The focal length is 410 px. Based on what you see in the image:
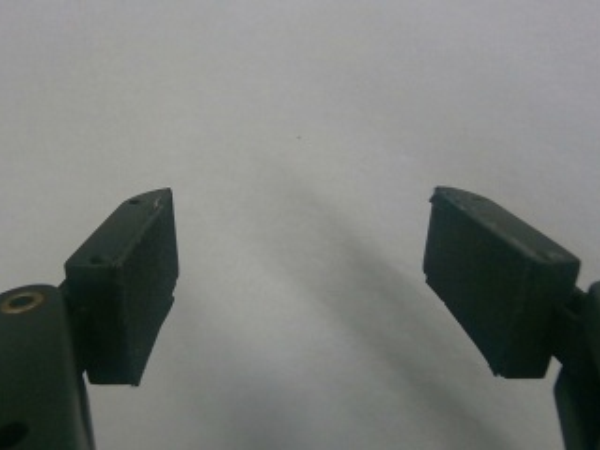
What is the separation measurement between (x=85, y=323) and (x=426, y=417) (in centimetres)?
10.2

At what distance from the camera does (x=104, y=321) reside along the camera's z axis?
0.227 feet

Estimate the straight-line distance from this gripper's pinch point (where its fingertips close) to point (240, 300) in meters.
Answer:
0.04

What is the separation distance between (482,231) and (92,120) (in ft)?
0.55

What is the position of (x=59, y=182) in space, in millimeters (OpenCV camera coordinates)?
(-105, -18, 170)

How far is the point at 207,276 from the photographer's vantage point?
14.8 centimetres

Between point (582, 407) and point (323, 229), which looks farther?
point (323, 229)

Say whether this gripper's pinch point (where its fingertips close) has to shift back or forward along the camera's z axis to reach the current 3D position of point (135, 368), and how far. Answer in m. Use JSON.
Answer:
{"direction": "back", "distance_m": 0.038}

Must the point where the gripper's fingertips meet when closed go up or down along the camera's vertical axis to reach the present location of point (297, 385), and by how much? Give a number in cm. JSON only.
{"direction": "down", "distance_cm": 4.5}

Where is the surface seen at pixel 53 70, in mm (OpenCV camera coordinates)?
(-122, -77, 192)

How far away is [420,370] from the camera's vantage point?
0.422 feet

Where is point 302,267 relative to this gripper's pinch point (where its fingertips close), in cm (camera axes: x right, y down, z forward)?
(-0.1, 0.8, 3.2)

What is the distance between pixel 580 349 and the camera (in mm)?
68

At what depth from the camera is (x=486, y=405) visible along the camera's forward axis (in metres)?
0.12

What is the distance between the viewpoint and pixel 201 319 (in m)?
0.14

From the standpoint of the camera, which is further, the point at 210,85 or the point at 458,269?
the point at 210,85

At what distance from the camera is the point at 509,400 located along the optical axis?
12.3 cm

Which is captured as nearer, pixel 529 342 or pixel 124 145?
pixel 529 342

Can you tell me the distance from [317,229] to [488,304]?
7.3 cm

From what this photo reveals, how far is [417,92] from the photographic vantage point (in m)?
0.16

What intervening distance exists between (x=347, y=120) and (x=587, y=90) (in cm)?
8.5

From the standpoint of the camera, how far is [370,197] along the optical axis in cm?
15.0

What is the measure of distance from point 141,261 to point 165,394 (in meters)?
0.08

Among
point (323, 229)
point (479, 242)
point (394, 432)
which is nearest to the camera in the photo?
point (479, 242)

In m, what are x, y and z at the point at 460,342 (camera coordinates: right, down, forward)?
(0.050, 0.036, 0.130)

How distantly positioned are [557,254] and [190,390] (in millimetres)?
114

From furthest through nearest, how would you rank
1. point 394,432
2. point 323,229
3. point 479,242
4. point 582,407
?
point 323,229 → point 394,432 → point 479,242 → point 582,407
